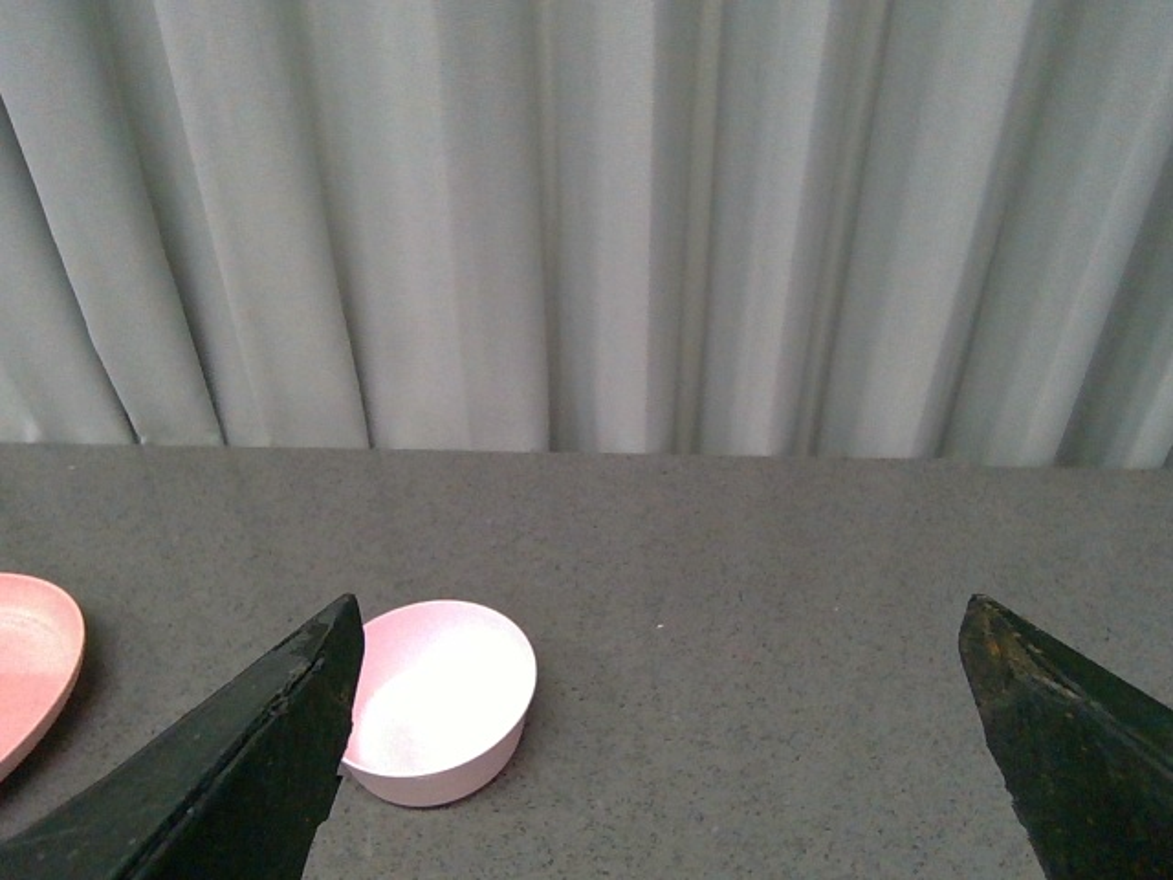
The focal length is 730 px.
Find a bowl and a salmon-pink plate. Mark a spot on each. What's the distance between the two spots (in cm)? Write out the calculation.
Bowl: pixel (449, 668), depth ≈ 46.0 cm
Salmon-pink plate: pixel (43, 627), depth ≈ 49.0 cm
Gap in the image plane ≈ 28.3 cm
Depth gap = 49.0 - 46.0 = 3.0 cm
Distance = √(gap in the image plane² + depth gap²) = √(28.3² + 3.0²) = 28.5 cm
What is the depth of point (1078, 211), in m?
0.583
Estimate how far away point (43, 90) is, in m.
0.525
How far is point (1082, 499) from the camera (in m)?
0.625
